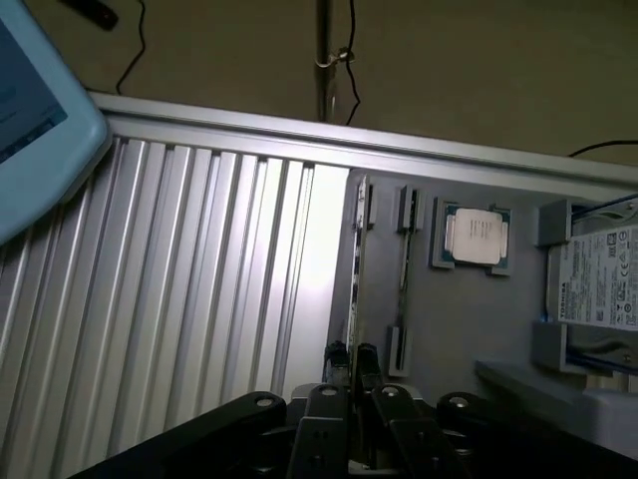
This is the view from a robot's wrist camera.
Say the depth of the point at [469, 114]. (in m) 1.24 m
How big is the depth gap between the point at [547, 136] and the point at [575, 184] (m)? 0.90 m
Along the viewing direction, how far away is the point at [100, 379] (m)? 0.31 m
The point at [619, 70] — depth (m)? 1.27 m
